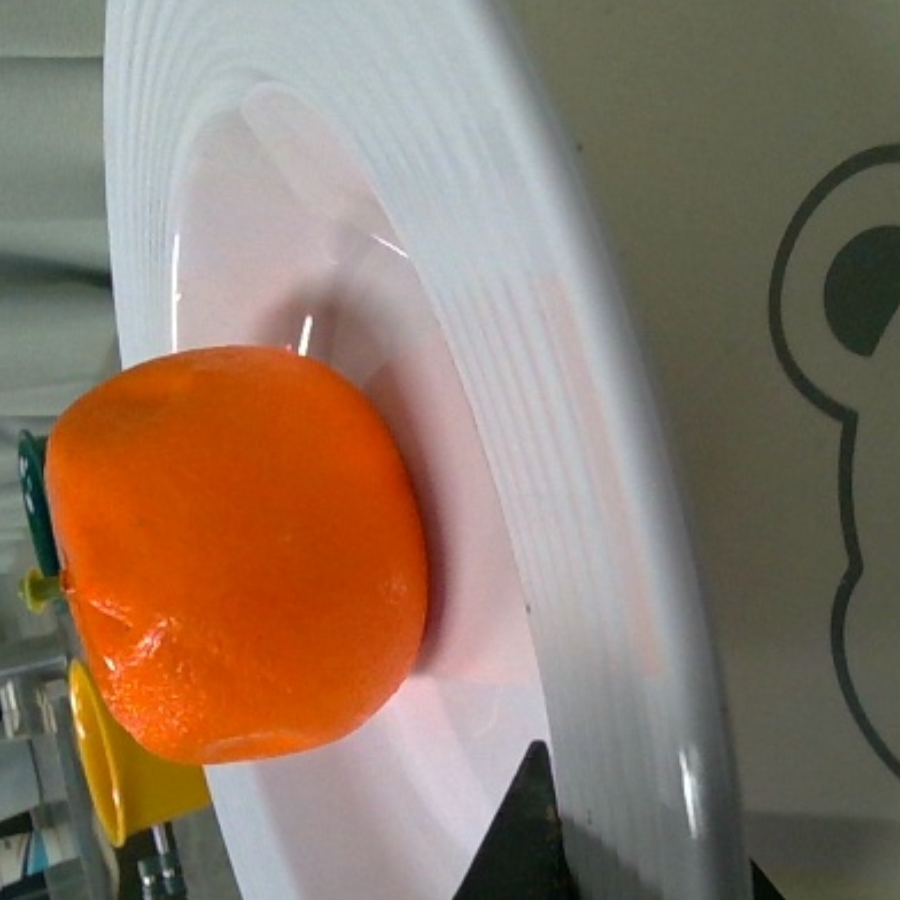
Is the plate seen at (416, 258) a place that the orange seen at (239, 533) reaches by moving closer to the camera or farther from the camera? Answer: closer
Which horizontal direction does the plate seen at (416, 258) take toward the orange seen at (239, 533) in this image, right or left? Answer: left
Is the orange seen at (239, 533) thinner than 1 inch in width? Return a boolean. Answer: false
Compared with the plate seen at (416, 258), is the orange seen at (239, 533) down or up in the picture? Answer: down
